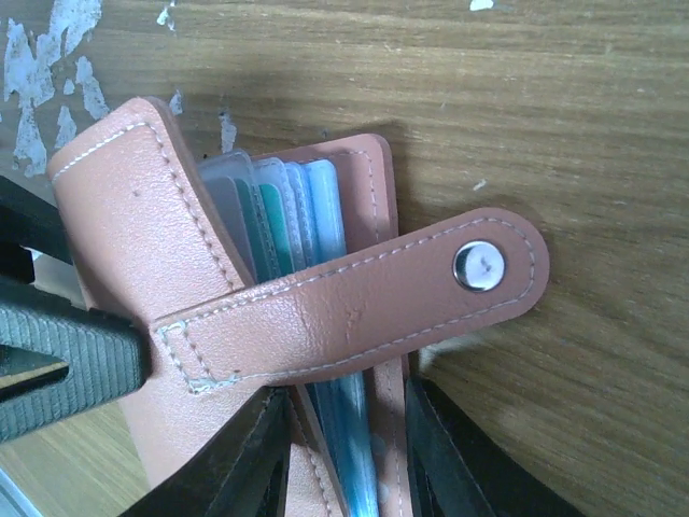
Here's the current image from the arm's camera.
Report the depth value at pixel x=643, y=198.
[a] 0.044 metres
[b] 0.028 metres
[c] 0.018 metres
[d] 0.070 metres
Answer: d
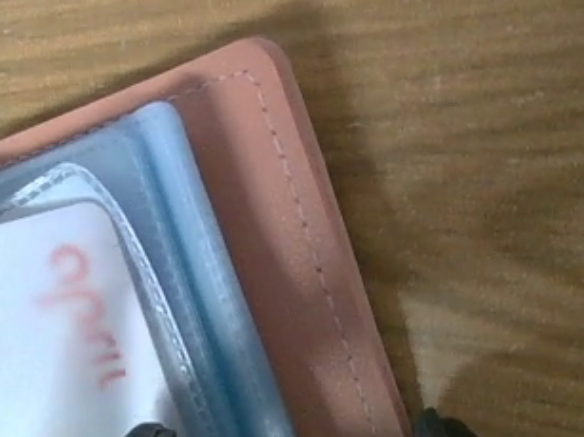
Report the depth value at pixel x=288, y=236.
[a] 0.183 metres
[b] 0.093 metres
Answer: b
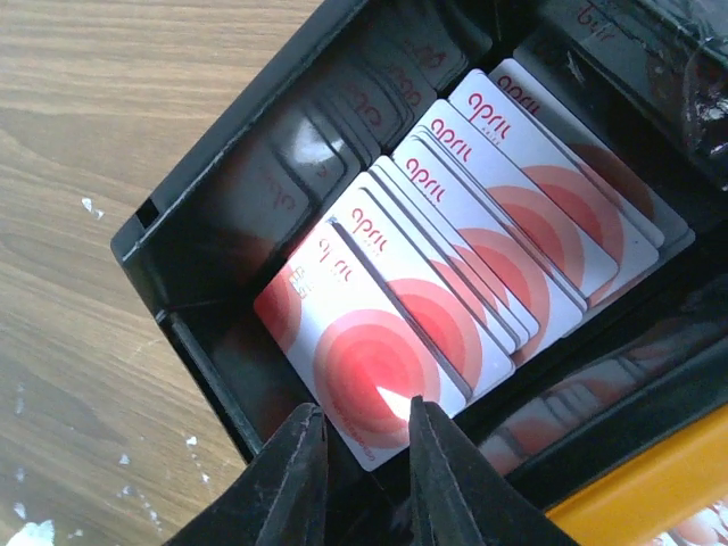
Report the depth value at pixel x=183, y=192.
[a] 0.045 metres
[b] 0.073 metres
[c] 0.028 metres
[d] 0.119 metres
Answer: d
